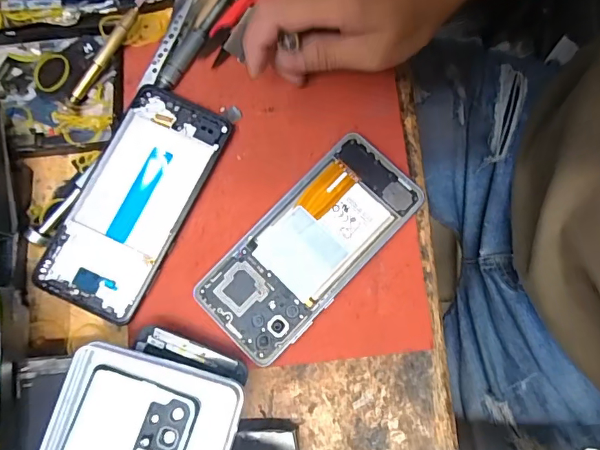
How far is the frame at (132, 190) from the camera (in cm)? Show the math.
Opposite edges: (188, 99), (76, 305)
True span ≈ 16.2 cm
Apparent span = √((188 − 76)² + (305 − 99)²) = 234 px
Focal length ≈ 470 px
Depth = focal length × true span ÷ apparent span = 470 × 16.2 ÷ 234 = 32.5 cm
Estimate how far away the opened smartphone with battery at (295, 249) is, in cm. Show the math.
Opposite edges: (392, 163), (225, 333)
True span ≈ 16.1 cm
Apparent span = √((392 − 225)² + (333 − 163)²) = 238 px
Depth = focal length × true span ÷ apparent span = 470 × 16.1 ÷ 238 = 31.8 cm
